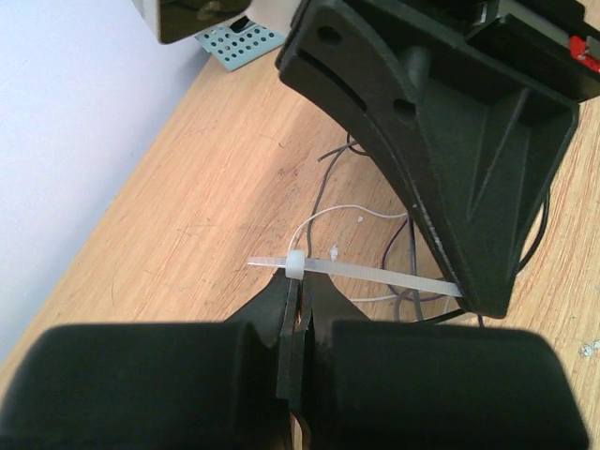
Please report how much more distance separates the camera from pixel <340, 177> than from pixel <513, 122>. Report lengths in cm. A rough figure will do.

21

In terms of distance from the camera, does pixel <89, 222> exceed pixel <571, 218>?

Yes

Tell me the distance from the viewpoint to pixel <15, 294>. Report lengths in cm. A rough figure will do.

55

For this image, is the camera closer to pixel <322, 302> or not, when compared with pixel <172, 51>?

Yes

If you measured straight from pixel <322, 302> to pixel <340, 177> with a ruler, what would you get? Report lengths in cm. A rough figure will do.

25

